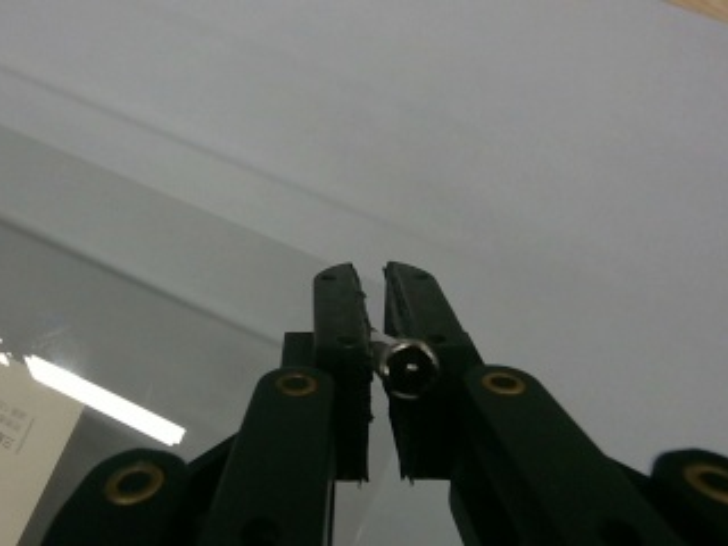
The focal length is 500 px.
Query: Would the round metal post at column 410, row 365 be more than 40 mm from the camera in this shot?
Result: Yes
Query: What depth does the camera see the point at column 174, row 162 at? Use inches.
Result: 7.8 in
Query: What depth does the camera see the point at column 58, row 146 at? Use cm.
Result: 19.5 cm
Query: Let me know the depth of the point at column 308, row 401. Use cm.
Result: 6.8 cm
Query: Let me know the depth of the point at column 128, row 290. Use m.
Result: 0.177 m
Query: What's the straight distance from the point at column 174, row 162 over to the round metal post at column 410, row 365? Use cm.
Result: 15.8 cm
